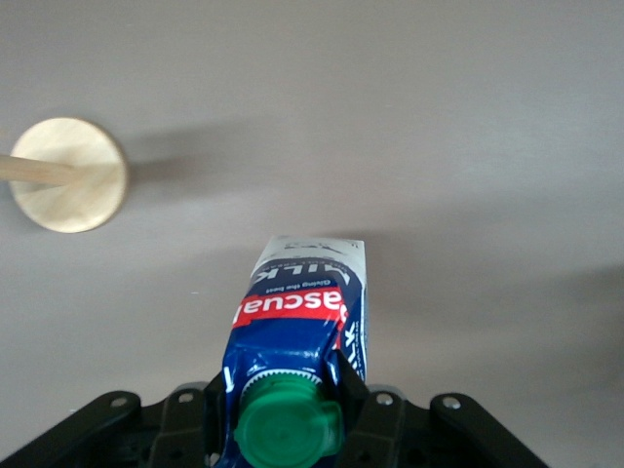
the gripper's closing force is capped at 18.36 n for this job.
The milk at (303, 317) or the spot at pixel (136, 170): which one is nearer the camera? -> the milk at (303, 317)
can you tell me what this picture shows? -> a black gripper is holding a blue and white milk carton with a green cap over a plain grey surface, with a round wooden piece with a rod off to the left.
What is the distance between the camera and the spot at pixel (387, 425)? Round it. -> roughly 0.10 m
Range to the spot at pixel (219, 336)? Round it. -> roughly 0.43 m
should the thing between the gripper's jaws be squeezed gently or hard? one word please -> gently
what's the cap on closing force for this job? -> the closing force is capped at 18.36 n.
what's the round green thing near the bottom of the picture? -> a screw cap
